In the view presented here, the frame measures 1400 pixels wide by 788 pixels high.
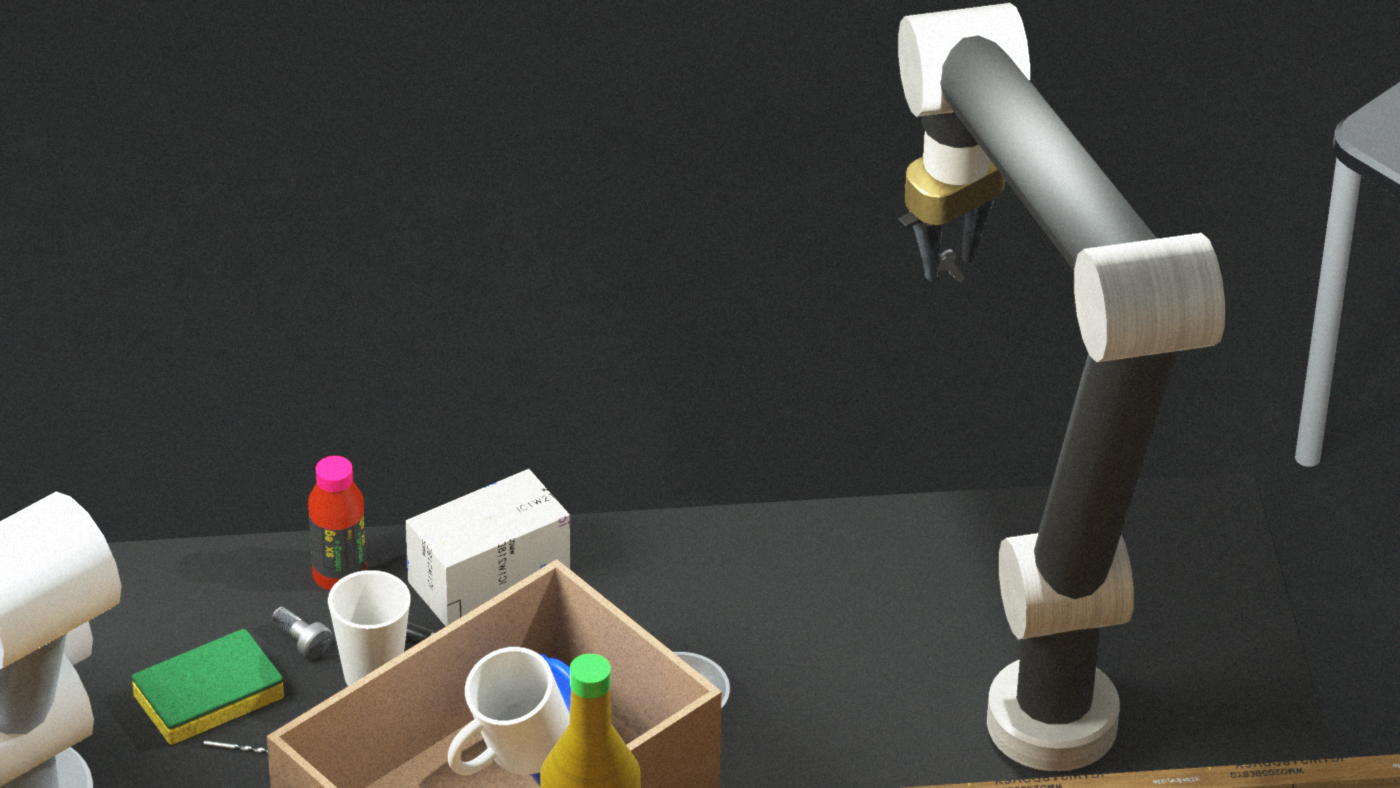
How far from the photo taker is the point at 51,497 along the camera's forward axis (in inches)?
136.58

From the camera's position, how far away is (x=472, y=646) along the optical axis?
3729 millimetres

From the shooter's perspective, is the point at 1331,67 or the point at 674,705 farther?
the point at 1331,67

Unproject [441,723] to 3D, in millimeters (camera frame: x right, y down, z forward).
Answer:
(-211, 269, 3756)

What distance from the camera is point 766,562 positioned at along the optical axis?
3931mm

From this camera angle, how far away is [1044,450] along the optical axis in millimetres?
5116

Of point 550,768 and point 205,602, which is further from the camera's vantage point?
point 205,602

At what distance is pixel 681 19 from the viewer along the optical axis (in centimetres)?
568.5

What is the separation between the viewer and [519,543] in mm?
3852

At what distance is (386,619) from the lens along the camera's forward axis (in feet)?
12.507

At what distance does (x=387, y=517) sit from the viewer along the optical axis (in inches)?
197.70

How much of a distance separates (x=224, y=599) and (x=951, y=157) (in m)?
0.718

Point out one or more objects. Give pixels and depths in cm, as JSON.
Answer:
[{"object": "bottle", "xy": [336, 523], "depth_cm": 384.5}, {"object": "sponge", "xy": [207, 686], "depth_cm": 377.9}]

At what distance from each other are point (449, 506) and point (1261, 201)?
5.989 feet

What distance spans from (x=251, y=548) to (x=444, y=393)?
1.247 meters

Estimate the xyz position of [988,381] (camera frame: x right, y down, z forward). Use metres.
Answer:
(0.326, -0.014, 5.199)

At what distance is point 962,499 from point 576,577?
41.6 cm

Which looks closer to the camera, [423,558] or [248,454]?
[423,558]
